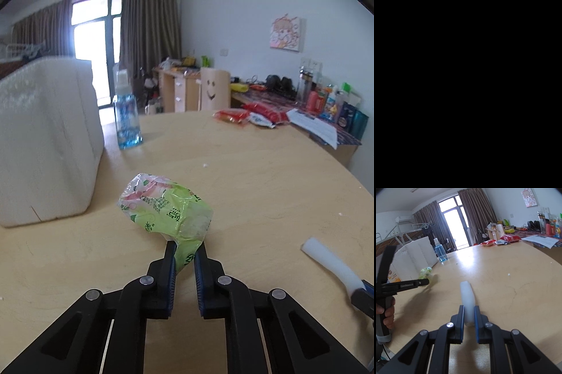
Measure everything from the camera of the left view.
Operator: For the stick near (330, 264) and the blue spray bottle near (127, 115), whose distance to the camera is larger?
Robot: blue spray bottle
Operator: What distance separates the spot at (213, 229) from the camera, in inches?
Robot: 7
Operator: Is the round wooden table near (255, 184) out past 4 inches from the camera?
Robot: Yes
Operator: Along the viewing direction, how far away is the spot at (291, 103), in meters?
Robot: 0.73
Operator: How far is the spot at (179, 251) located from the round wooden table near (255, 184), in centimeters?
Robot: 16
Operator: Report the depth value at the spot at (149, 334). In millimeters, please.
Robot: 91
